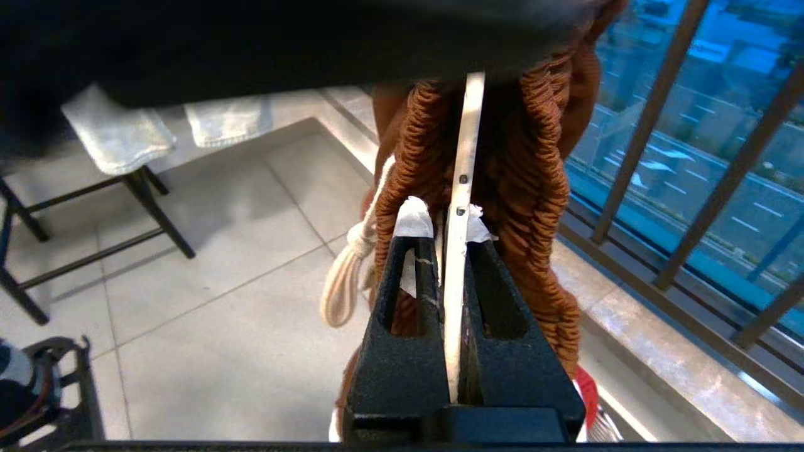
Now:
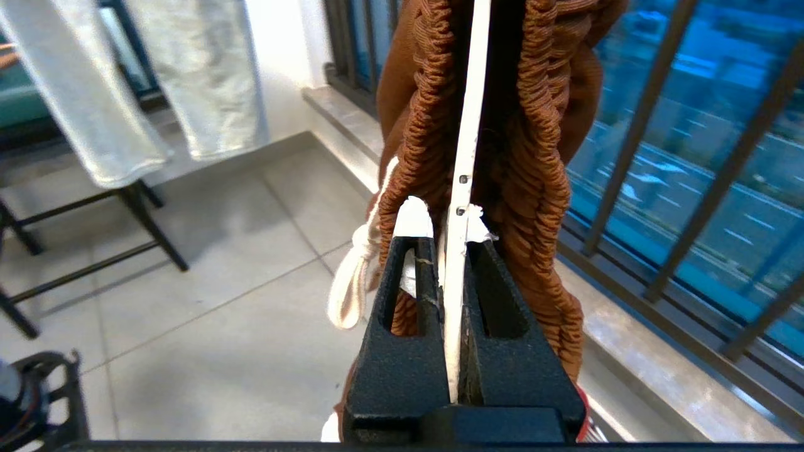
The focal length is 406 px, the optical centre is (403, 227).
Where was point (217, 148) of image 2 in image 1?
[220, 134]
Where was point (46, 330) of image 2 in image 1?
[56, 316]
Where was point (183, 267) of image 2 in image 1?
[190, 254]
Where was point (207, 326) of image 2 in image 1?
[214, 313]
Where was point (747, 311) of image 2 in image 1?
[760, 300]
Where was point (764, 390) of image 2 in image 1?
[776, 378]
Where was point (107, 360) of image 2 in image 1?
[117, 345]
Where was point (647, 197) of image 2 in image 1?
[653, 184]
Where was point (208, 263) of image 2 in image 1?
[214, 249]
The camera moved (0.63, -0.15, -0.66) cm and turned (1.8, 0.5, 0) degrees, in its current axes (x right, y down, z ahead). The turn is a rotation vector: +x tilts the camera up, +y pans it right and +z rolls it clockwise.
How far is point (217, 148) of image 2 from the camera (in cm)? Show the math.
In image 1: (220, 134)
Lens distortion: small
With the camera's turn undone = (220, 134) rotated by (-1.8, -0.5, 0) degrees = (217, 147)
Shift in y = 147 − 148 = -1 px, too small to triangulate
Depth by eye ≈ 95.2 cm
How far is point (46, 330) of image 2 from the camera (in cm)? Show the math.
In image 1: (56, 316)
Lens distortion: small
With the camera's turn undone = (56, 316) rotated by (-1.8, -0.5, 0) degrees = (47, 330)
Shift in x = 47 − 46 = 1 px, too small to triangulate
Depth by eye ≈ 109.9 cm
